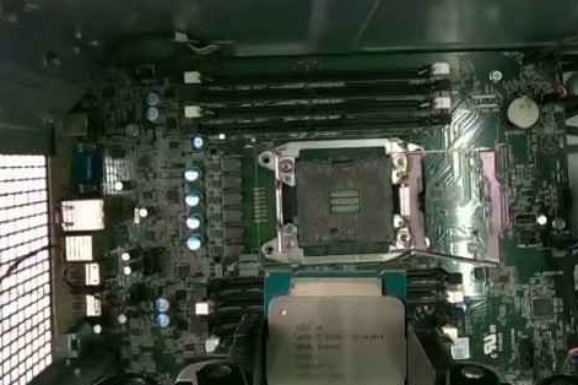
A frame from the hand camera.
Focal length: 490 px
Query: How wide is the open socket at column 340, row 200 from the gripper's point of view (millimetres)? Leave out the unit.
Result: 88
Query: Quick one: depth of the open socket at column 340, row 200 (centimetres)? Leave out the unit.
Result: 30.0
